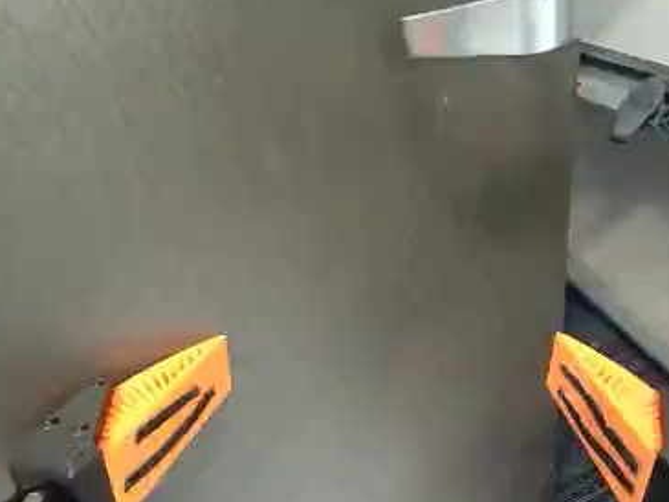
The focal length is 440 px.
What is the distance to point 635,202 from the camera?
3.096 feet

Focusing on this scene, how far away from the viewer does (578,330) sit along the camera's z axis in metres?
1.123

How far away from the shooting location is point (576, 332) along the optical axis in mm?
1121

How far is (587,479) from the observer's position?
871mm

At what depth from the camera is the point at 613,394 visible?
0.418ft
